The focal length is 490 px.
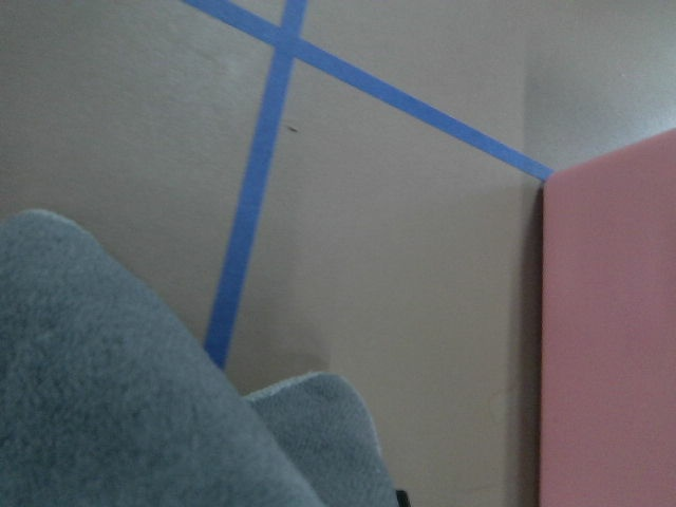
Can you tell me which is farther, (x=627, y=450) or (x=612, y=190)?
(x=612, y=190)

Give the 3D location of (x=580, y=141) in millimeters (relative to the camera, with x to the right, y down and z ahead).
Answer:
(162, -75, 328)

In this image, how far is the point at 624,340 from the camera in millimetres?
235

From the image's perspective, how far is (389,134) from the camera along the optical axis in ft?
0.79

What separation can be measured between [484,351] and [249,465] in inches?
6.47

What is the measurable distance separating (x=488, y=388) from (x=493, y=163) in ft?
0.41

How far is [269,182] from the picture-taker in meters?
0.20

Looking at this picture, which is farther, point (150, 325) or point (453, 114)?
point (453, 114)

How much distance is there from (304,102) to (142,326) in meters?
0.12

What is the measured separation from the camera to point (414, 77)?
25.4cm

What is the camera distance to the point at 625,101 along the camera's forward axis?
0.37 m

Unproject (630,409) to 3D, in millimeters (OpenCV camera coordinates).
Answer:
(136, 73, 227)

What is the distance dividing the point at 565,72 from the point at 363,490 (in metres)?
0.30

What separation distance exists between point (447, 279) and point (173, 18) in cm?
17.1

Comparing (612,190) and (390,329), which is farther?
(612,190)

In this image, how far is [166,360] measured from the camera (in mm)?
141

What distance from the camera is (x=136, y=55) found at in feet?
0.59

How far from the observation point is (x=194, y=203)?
0.615 feet

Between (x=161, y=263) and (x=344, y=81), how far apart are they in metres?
0.12

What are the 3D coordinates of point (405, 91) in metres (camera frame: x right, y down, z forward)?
(0.034, -0.082, 0.250)

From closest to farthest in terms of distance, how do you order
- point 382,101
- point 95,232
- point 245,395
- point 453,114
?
point 95,232 → point 245,395 → point 382,101 → point 453,114

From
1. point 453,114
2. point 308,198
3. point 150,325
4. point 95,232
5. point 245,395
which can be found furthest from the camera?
point 453,114

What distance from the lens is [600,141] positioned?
1.120 ft
